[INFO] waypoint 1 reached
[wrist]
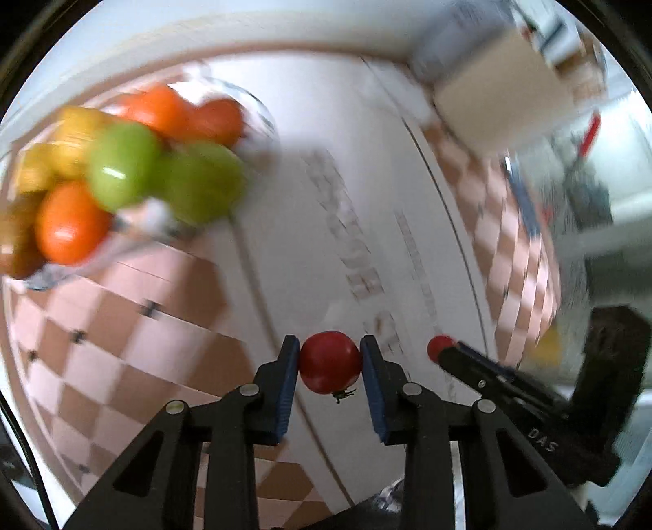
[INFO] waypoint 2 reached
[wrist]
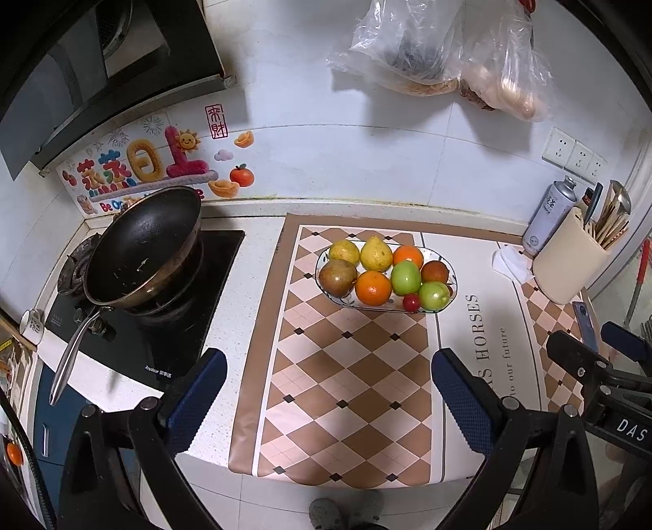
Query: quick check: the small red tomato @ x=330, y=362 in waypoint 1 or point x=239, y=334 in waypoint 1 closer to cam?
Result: The small red tomato @ x=330, y=362 in waypoint 1
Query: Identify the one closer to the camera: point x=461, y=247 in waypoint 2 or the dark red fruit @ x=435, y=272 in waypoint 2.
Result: The dark red fruit @ x=435, y=272 in waypoint 2
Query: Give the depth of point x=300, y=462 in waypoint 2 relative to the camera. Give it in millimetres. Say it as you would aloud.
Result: Two hundred ninety-one millimetres
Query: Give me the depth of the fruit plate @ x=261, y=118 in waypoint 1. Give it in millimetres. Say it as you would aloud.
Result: Two hundred four millimetres
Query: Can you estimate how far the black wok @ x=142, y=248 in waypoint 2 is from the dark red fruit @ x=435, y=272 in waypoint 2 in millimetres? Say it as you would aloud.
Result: Six hundred thirty millimetres
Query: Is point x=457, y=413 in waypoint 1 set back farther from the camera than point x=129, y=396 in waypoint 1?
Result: No
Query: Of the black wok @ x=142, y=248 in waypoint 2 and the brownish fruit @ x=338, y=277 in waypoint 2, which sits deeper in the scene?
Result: The black wok
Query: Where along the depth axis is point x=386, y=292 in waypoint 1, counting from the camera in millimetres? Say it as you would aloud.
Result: Two hundred eighteen millimetres
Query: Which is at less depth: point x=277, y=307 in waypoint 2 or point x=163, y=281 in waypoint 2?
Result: Point x=163, y=281 in waypoint 2
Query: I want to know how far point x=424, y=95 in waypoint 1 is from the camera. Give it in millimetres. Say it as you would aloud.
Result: Two hundred ninety-four millimetres
